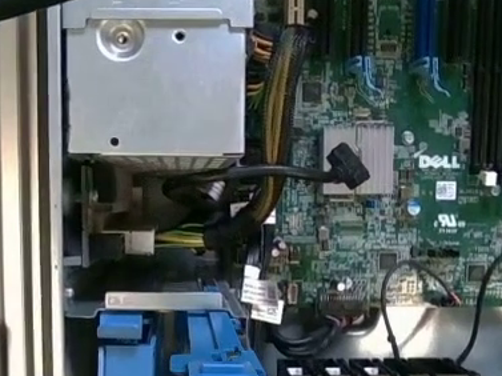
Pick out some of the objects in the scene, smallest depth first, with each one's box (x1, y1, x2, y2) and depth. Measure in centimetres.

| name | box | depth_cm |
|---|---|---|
| black cable connector | [202, 204, 258, 251] | 26.9 |
| black cable connector | [326, 143, 370, 191] | 27.2 |

